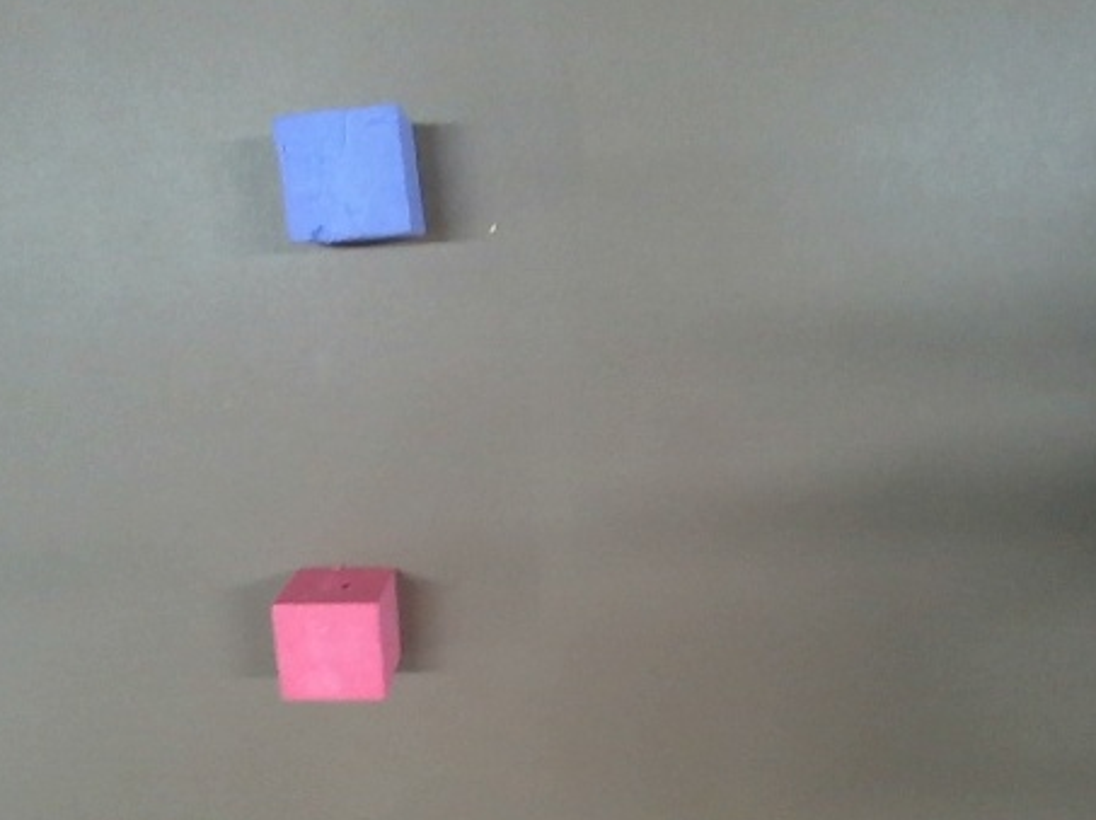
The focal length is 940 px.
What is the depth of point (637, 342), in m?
0.532
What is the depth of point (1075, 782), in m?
0.611
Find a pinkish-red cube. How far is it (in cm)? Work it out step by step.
Location: (332, 634)
Edge pixels: (337, 569), (337, 700)
Size in pixels = 700 - 569 = 131 px
Physical size ≈ 7.7 cm
Distance from the camera = focal length * physical size / size in pixels = 940 * 7.7 / 131 = 55.3 cm
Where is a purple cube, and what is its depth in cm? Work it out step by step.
Location: (347, 175)
Edge pixels: (341, 106), (358, 243)
Size in pixels = sqrt((358 - 341)^2 + (243 - 106)^2) = 138 px
Physical size ≈ 6.3 cm
Distance from the camera = focal length * physical size / size in pixels = 940 * 6.3 / 138 = 42.9 cm
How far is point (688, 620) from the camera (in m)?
0.581
